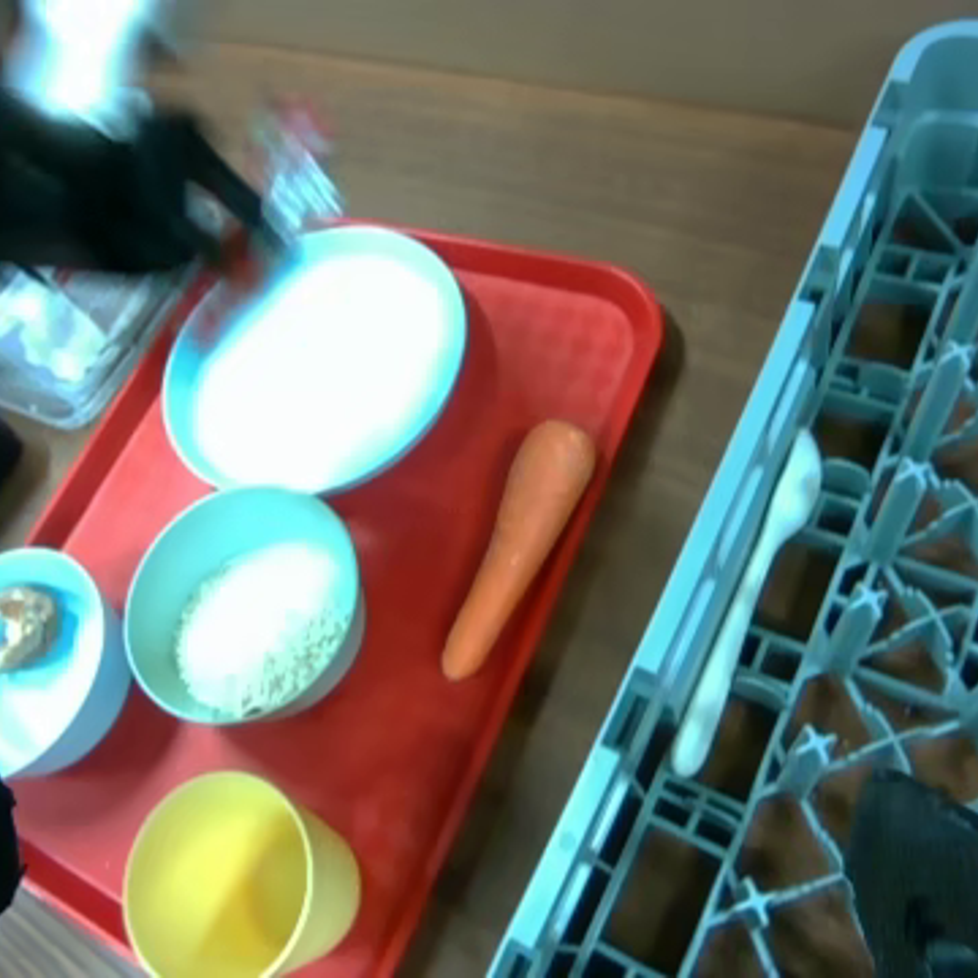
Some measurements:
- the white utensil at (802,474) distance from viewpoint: 0.371m.
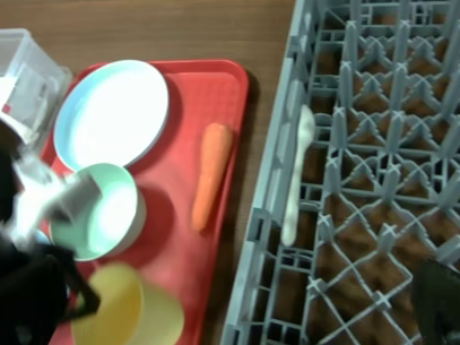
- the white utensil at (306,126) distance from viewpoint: 0.404m.
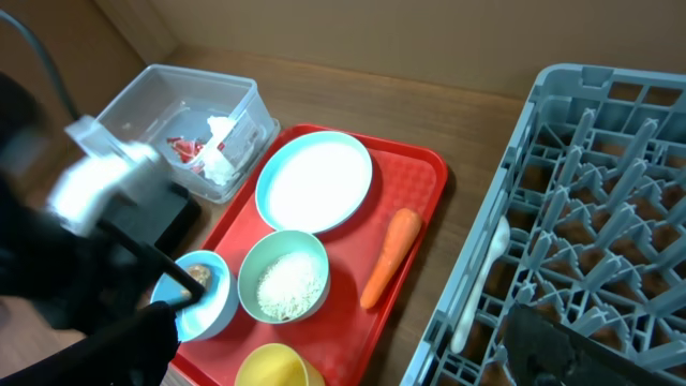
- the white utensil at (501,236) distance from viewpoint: 0.374m.
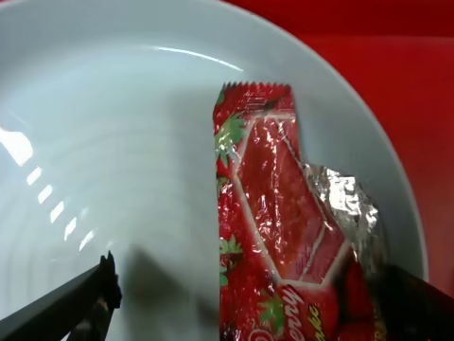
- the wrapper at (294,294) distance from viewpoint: 0.094m.
